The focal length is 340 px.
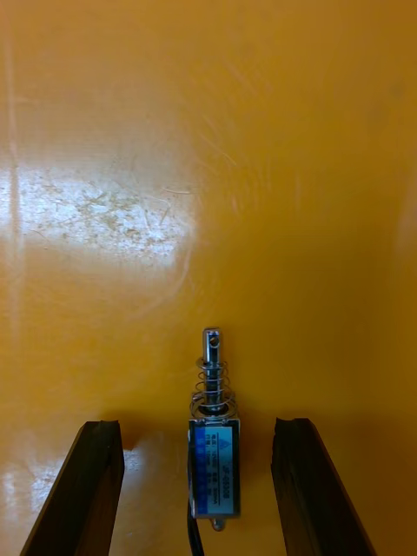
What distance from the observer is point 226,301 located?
0.344ft

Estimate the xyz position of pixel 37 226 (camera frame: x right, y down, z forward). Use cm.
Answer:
(-4.8, -1.3, 10.1)

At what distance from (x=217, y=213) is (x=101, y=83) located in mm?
51

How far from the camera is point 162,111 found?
3.93 inches

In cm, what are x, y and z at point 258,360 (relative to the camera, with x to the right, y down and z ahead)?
(1.8, 2.9, 10.7)

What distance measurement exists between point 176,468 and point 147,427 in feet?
0.06

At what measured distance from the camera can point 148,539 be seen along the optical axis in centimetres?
11.1

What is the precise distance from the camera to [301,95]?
0.328ft

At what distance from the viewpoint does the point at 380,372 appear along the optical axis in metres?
0.11

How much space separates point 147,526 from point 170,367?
5.4 cm

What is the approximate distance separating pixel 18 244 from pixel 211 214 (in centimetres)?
5.8

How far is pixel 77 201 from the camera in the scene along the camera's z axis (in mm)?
101

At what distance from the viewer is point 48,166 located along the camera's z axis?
100 mm

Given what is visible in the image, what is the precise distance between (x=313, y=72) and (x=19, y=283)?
0.11m

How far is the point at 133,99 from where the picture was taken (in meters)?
0.10

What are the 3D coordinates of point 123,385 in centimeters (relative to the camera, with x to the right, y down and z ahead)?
(-2.4, 3.6, 10.6)

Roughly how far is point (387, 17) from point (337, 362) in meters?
0.10

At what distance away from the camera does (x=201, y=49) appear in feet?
0.32
